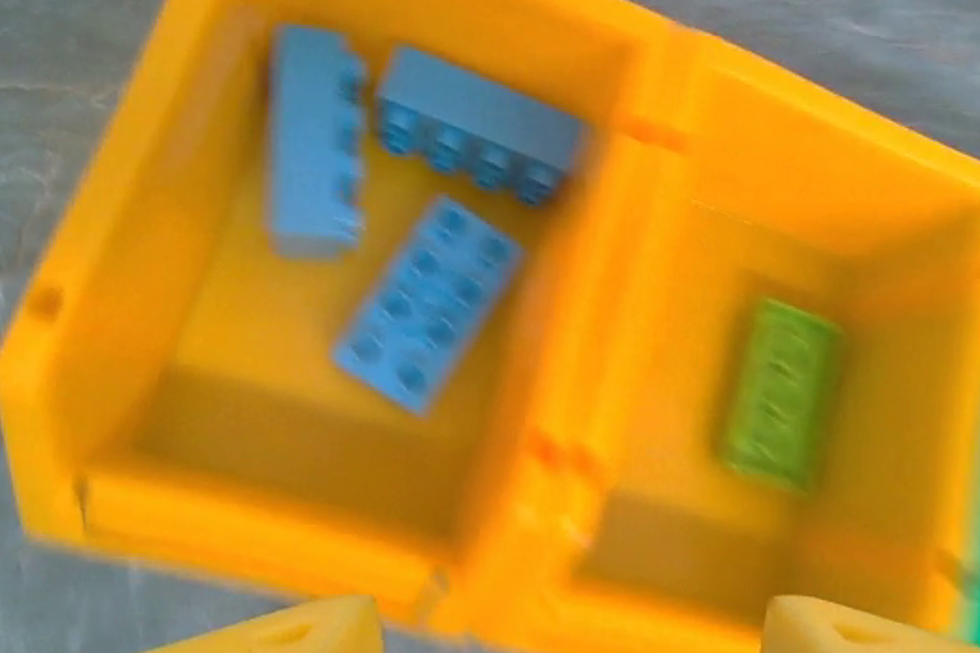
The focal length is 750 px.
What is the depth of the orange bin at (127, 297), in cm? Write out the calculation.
Actual size ≈ 11.2 cm
Edges: (87, 175), (564, 333)
Apparent size = sqrt((564 - 87)^2 + (333 - 175)^2) = 502 px
Distance = focal length * actual size / apparent size = 750 * 11.2 / 502 = 16.7 cm
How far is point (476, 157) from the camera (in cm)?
23.9
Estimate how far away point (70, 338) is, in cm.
15.9
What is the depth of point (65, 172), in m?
0.230
